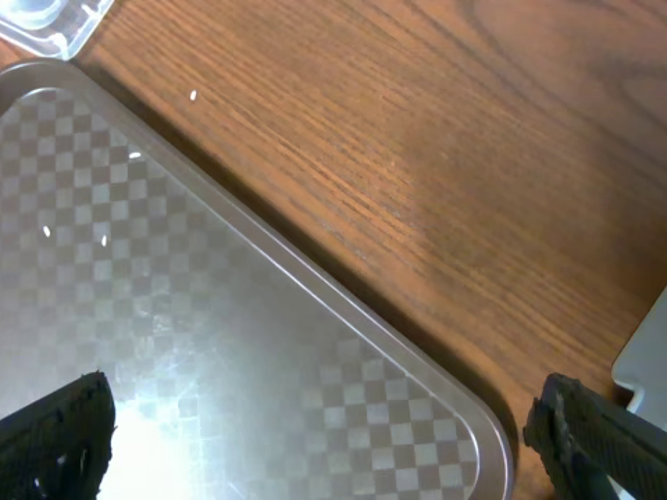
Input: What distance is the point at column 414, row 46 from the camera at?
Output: Around 29.9 centimeters
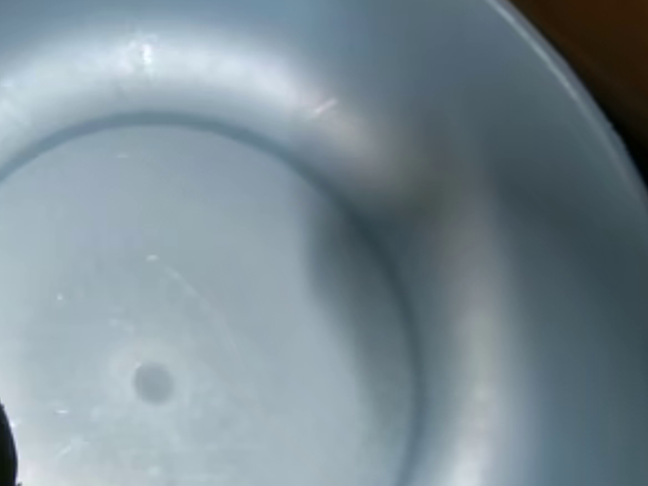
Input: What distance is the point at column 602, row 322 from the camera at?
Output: Around 11.5 centimeters
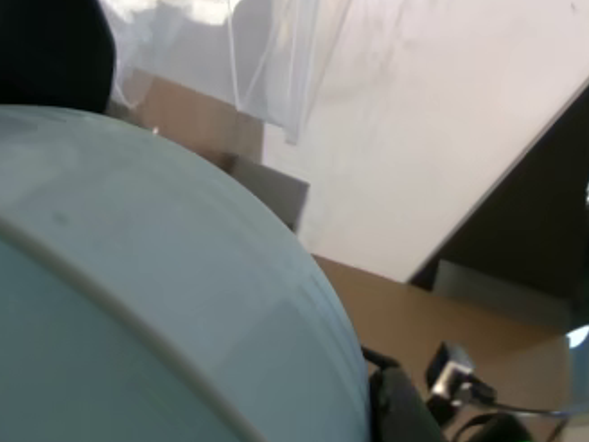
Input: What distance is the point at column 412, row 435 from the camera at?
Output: Around 6.9 centimeters
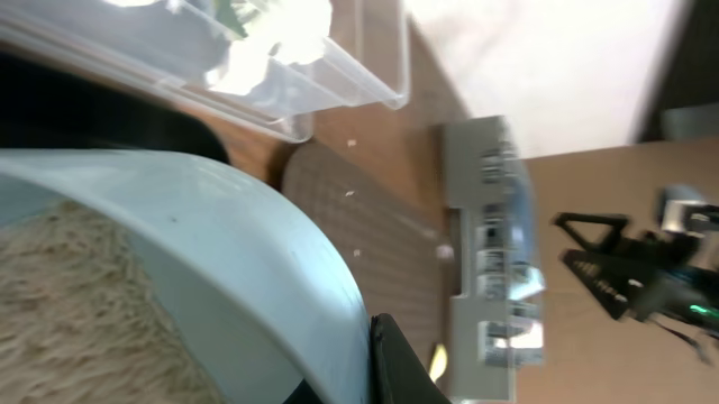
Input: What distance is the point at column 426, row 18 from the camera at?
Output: Around 56.3 centimeters
